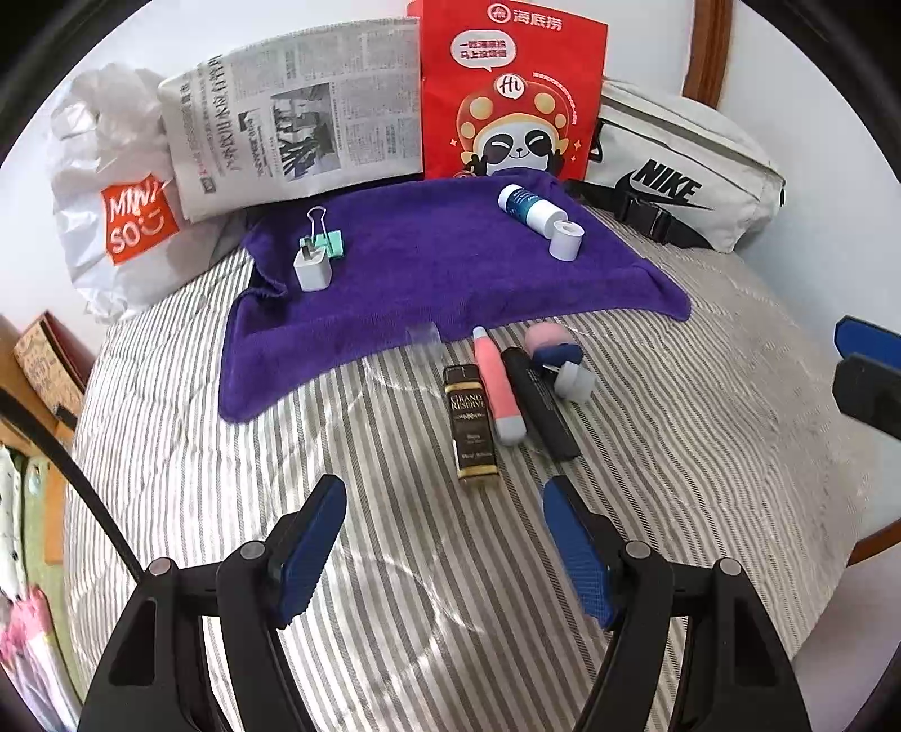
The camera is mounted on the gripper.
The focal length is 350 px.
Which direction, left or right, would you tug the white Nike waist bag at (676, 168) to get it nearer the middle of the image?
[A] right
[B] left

[B] left

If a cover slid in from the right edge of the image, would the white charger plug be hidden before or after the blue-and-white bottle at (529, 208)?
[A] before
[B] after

[B] after

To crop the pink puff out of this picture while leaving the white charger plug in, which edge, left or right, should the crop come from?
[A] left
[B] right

[B] right

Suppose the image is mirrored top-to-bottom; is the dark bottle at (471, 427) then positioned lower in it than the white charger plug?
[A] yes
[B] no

[B] no

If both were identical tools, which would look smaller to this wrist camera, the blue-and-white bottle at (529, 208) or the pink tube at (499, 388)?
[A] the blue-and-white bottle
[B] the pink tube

[A] the blue-and-white bottle

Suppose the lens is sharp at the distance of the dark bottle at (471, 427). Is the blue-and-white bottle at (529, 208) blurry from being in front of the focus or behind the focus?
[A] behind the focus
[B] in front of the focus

[A] behind the focus

